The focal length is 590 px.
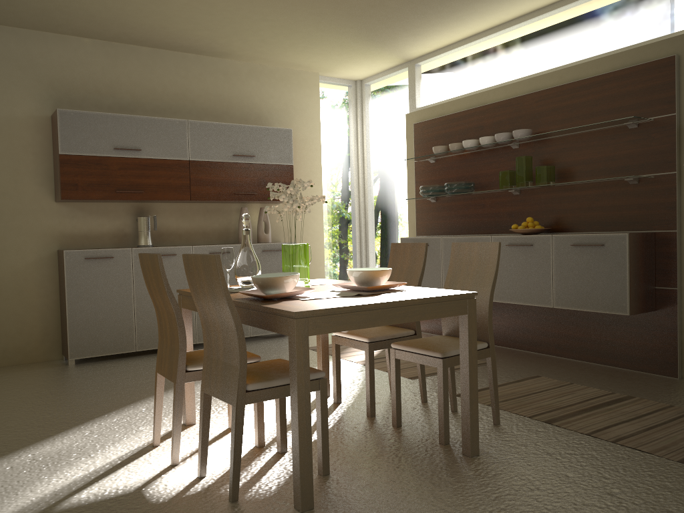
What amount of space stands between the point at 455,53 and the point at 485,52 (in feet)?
1.40

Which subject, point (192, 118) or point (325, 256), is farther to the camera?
point (325, 256)

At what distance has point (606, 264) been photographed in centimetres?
421

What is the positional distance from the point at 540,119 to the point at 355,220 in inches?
115

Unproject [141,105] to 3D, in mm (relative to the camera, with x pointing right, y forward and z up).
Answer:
(-1981, 5845, 1486)

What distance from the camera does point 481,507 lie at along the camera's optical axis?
232cm

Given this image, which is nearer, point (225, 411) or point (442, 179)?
point (225, 411)

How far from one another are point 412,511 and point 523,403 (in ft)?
5.36

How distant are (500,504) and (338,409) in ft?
4.86

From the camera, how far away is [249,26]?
538 centimetres

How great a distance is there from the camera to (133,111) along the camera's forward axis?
19.0 feet

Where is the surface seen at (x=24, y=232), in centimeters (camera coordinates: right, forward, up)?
(-284, 530, 22)

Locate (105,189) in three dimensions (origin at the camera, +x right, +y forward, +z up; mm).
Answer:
(-2137, 5346, 606)

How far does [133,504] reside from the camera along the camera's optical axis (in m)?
2.43

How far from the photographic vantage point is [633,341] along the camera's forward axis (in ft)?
14.5

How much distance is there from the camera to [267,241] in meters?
6.37

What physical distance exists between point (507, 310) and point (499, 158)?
1.39 meters

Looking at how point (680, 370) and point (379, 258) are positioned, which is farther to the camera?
point (379, 258)

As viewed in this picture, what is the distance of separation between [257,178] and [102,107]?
1.62 meters

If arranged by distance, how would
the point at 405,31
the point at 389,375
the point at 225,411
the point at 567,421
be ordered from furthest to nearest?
the point at 405,31, the point at 389,375, the point at 225,411, the point at 567,421

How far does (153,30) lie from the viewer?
5.41m

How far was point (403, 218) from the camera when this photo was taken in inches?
269

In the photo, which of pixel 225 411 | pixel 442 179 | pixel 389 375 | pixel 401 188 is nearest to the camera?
pixel 225 411
